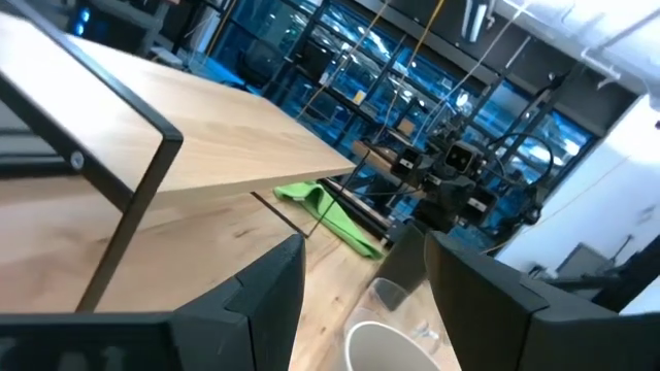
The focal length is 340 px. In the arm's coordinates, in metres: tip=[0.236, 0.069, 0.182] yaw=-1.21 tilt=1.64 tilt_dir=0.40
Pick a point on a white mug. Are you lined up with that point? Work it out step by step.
White mug: at (378, 349)
Where the gripper would land if lowered straight down: below the image
Error right in the image ≈ 0.084 m
Error up in the image ≈ 0.086 m
Image right, in the arm's axes = (cos(yaw), sin(yaw)) = (cos(-1.21), sin(-1.21)) = (0.353, -0.936)
Image up, in the arm's axes = (-sin(yaw), cos(yaw)) = (0.936, 0.353)
Move = error right × image right + error up × image up = 0.084 × (0.353, -0.936) + 0.086 × (0.936, 0.353) = (0.110, -0.048) m
New position = tip + move = (0.236, 0.069) + (0.110, -0.048) = (0.346, 0.021) m
Distance to move = √(0.110² + (-0.048)²) = 0.120 m
Lined up (within 0.02 m)? 0.120 ≥ 0.02, so no
